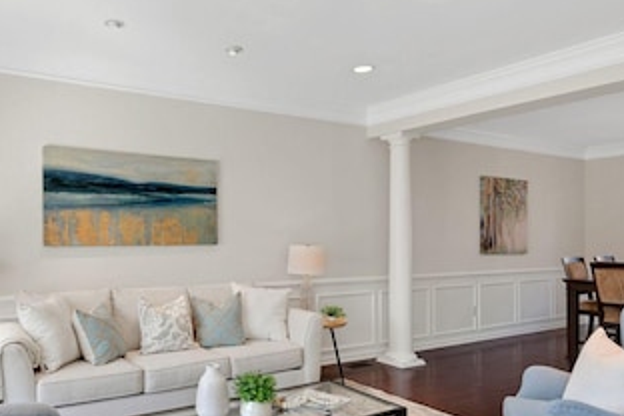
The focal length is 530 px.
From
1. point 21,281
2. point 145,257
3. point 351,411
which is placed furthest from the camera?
point 145,257

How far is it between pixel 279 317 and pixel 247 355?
0.54 metres

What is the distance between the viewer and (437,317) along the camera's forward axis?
6338mm

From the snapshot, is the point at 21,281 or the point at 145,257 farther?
the point at 145,257

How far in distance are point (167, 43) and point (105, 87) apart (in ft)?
2.43

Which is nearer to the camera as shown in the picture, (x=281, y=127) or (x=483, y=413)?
(x=483, y=413)

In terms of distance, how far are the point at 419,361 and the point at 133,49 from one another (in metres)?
3.96

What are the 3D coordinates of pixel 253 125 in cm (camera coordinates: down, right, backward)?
(-75, -57, -488)

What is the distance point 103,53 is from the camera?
3.72 meters

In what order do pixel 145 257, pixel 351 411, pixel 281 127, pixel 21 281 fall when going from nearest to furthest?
pixel 351 411 < pixel 21 281 < pixel 145 257 < pixel 281 127

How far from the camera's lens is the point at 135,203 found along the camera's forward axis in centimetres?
409

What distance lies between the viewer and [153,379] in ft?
10.4

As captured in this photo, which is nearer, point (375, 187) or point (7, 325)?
point (7, 325)

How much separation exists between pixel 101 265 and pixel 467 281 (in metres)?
4.42

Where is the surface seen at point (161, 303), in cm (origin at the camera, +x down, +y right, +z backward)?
(71, -114, -384)

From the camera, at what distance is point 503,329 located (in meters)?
7.10

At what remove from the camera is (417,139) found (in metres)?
6.08

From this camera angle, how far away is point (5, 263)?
3.45 meters

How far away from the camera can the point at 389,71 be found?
4.50 meters

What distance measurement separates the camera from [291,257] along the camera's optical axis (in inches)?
186

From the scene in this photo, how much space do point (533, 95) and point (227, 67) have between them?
231cm

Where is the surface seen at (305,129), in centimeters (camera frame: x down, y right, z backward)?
(-75, -11, -525)

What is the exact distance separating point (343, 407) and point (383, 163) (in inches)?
139
